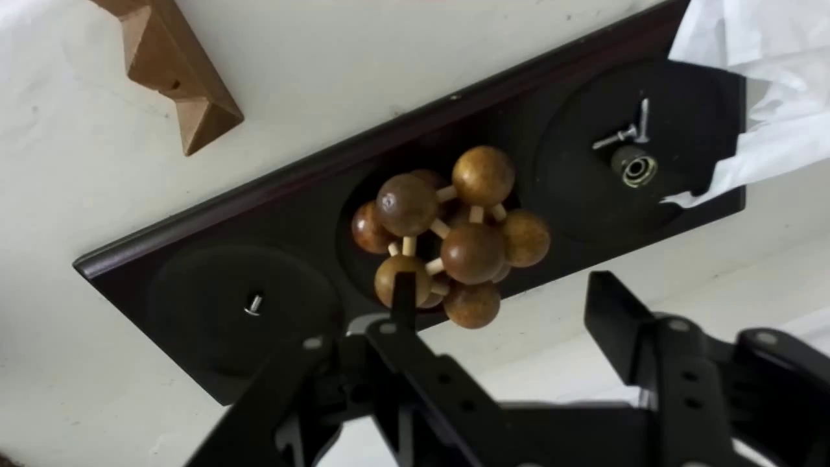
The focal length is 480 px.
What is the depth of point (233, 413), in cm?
9.2
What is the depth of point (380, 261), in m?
0.23
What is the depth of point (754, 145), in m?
0.18
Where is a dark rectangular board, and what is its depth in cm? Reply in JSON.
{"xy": [260, 214], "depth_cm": 20.4}
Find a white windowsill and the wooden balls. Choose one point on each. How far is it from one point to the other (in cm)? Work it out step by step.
White windowsill: at (310, 71), depth ≈ 18.4 cm
Wooden balls: at (472, 253), depth ≈ 16.9 cm
Difference in the image plane ≈ 9.3 cm
Depth difference = 18.4 − 16.9 = 1.5 cm
Total distance = √(difference in the image plane² + depth difference²) = √(9.3² + 1.5²) = 9.4 cm
